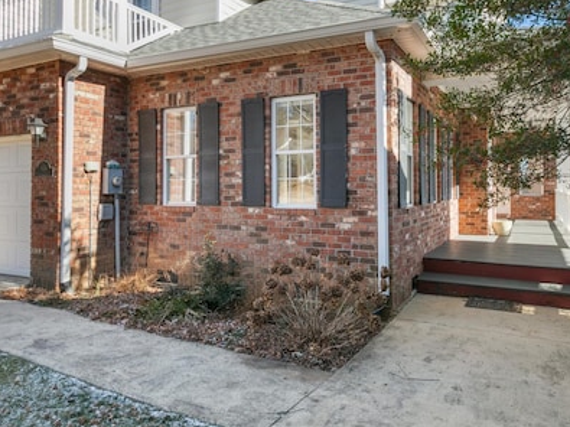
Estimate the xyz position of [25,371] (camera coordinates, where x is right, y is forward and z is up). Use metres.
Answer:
(-2.29, 4.19, -1.38)

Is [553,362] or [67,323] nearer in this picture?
[553,362]

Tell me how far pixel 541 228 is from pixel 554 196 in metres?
3.19

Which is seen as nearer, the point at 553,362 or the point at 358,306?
the point at 553,362

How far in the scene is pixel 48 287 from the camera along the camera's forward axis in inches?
277

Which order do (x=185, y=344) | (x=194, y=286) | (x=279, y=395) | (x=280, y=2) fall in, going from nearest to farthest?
(x=279, y=395) < (x=185, y=344) < (x=194, y=286) < (x=280, y=2)

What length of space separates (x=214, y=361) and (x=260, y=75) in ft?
13.4

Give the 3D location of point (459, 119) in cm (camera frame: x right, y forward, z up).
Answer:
(170, 428, 93)

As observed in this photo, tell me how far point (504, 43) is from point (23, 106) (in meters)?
7.08

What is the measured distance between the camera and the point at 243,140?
22.0ft

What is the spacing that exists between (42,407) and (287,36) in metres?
4.84

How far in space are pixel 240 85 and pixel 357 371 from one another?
4.43m

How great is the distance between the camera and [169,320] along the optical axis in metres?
5.58

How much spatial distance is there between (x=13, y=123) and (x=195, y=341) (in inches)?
200

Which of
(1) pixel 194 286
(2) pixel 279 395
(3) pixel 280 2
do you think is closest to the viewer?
(2) pixel 279 395

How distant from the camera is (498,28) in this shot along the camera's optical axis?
354 centimetres

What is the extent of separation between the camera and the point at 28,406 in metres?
3.57

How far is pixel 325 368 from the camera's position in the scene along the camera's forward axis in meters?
4.25

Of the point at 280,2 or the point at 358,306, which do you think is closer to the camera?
the point at 358,306

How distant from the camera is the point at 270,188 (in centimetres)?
659

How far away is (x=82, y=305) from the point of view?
6.33 metres

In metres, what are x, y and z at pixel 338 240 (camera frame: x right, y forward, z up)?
(0.73, 6.12, -0.34)

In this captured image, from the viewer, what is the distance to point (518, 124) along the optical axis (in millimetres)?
3661
